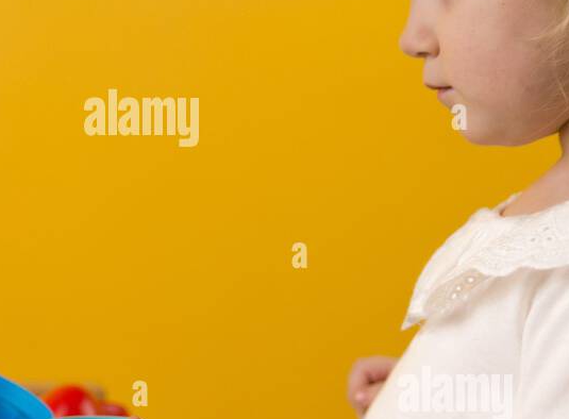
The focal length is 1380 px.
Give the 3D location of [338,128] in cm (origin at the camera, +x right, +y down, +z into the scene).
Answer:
(10, -15, 253)

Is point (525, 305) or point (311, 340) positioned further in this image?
point (311, 340)

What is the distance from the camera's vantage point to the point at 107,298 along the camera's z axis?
246 cm

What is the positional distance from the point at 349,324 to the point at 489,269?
1.65m

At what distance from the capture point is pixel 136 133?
2494 millimetres

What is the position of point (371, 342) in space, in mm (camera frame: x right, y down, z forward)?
(157, 242, 2542)

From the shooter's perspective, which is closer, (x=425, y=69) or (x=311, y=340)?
(x=425, y=69)

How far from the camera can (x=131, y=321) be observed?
2470 mm

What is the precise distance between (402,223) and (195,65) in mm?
477

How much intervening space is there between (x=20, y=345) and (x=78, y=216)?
25 cm

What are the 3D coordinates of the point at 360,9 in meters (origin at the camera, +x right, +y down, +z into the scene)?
(0.14, -0.37, 2.54)

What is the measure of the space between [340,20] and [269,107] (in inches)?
8.2

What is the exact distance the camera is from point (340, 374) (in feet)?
8.42

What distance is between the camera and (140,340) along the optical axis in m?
2.48

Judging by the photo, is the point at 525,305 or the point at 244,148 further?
the point at 244,148

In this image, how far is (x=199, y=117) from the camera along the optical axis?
8.12 ft

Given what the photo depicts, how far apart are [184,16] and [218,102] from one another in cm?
17

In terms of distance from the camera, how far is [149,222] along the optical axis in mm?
2472

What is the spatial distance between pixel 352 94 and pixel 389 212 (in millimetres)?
226

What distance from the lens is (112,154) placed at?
247cm

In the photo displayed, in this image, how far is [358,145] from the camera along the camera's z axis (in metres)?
2.53
